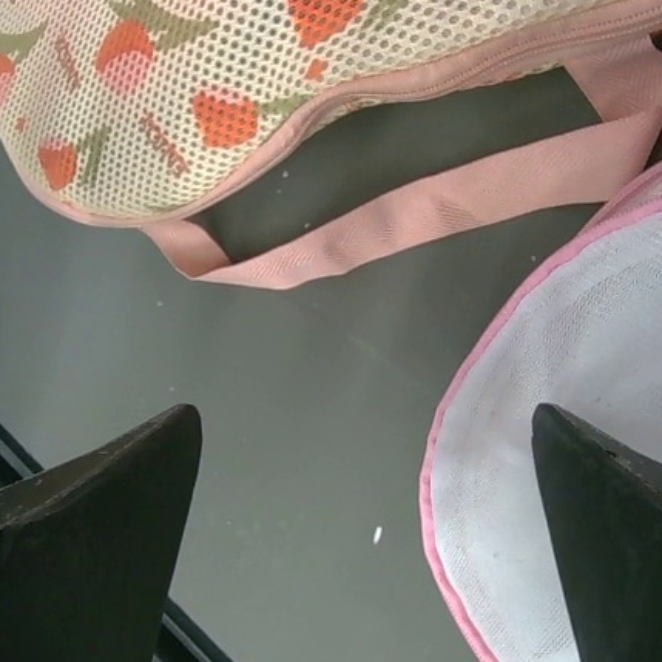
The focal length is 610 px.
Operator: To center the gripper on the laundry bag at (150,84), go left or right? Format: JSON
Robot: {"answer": "left"}
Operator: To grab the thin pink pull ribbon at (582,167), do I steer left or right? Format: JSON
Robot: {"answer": "right"}
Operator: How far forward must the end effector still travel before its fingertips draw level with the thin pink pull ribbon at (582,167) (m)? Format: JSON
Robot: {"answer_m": 0.061}
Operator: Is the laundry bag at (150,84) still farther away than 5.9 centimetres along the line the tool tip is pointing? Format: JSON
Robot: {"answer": true}
